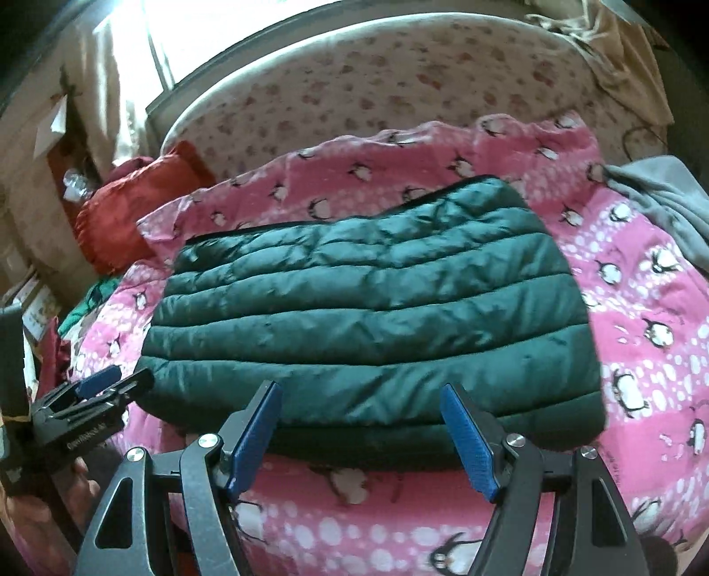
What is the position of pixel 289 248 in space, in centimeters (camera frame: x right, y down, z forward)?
(-6.4, -6.3, 25.0)

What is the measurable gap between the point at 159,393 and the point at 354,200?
0.447 meters

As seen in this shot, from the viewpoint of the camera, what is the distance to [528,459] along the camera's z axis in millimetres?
60

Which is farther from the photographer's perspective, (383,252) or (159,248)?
(159,248)

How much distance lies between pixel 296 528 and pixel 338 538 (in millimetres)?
38

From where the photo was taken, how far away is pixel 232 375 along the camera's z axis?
18.5cm

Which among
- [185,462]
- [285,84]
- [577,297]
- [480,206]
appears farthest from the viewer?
[285,84]

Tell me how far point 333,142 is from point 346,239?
314mm

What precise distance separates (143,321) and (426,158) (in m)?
0.685

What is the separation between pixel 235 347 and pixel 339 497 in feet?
0.476

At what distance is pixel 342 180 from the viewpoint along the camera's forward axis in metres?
0.483

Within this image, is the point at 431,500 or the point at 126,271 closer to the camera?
the point at 431,500

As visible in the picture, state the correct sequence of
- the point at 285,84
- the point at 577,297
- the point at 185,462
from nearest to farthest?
the point at 185,462, the point at 577,297, the point at 285,84

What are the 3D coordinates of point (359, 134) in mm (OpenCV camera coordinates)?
(6, -361, 461)

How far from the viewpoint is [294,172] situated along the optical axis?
19.62 inches

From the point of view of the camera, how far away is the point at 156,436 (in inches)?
10.13

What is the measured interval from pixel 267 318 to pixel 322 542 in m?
0.188

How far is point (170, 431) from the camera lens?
0.256 meters

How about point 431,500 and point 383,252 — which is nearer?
point 431,500

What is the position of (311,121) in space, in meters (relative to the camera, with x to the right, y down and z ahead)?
(-0.098, -0.415, 0.475)

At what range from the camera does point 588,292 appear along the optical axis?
26.5 centimetres

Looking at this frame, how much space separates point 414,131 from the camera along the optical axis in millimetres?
406

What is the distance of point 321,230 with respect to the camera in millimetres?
276
